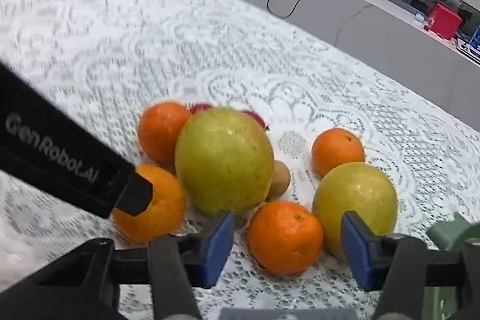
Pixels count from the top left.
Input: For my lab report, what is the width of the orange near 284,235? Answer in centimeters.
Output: approximately 4.4cm
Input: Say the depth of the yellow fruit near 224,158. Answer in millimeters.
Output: approximately 210mm
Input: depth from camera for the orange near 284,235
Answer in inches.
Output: approximately 8.1in
